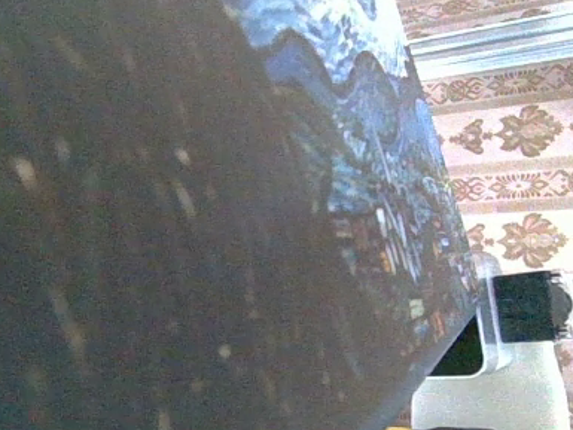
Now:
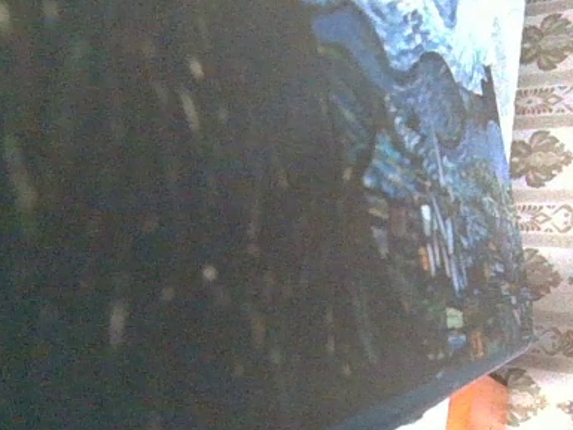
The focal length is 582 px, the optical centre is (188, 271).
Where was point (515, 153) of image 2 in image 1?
hidden
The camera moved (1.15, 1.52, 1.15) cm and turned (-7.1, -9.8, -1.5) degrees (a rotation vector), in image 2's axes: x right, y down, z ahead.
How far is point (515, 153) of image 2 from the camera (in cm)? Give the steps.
In image 1: hidden, so can't triangulate
Depth ≈ 69.1 cm
